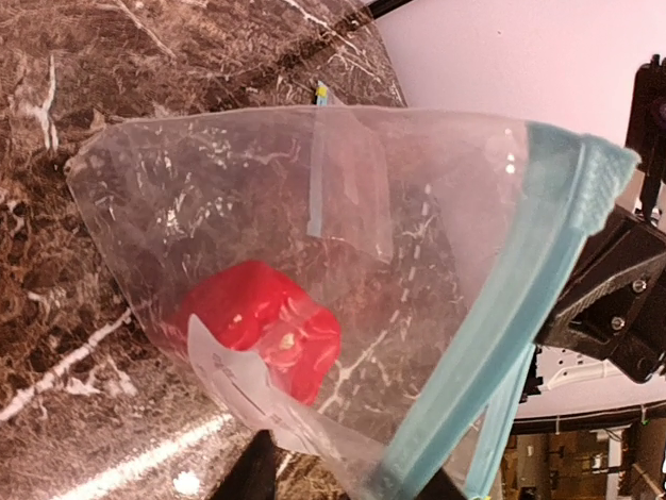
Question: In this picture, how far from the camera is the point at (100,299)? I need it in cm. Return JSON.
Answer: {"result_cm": 18.0}

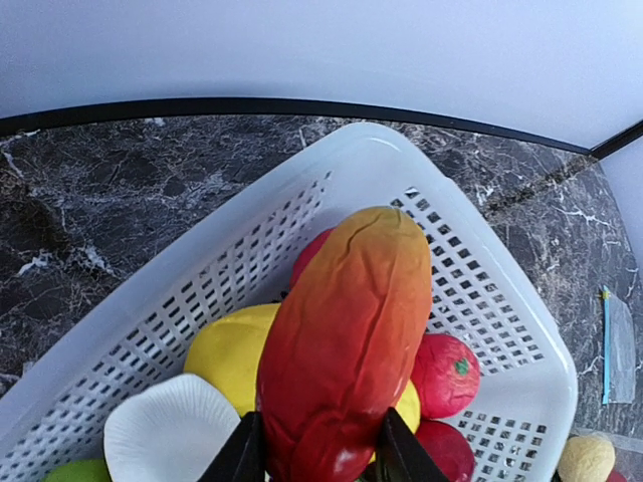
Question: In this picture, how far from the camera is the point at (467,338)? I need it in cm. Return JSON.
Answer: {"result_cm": 23.9}

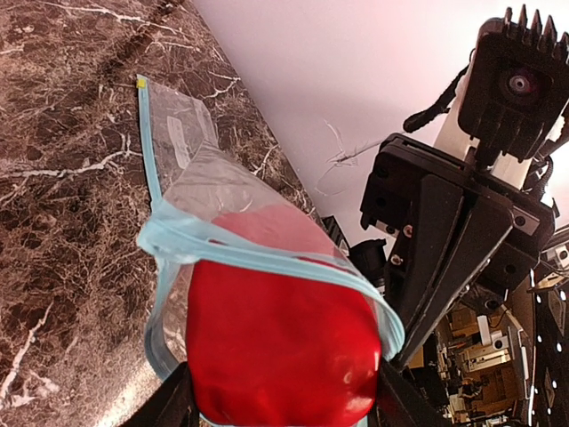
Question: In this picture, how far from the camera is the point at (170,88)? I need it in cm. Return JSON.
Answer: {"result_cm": 41.9}

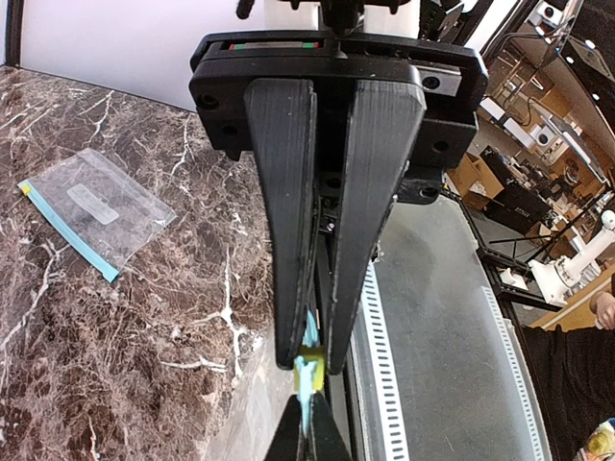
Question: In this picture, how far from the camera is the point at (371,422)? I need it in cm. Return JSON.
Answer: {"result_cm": 35.5}

